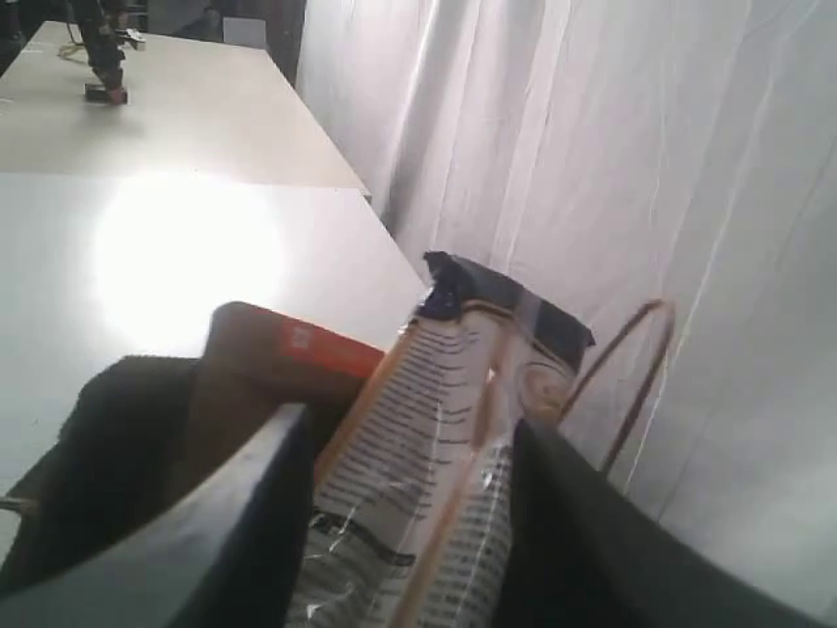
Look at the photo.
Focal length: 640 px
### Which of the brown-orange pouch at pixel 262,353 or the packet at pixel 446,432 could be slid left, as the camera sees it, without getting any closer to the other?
The brown-orange pouch.

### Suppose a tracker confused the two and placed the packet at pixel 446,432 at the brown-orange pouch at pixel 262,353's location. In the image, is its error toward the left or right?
Left.

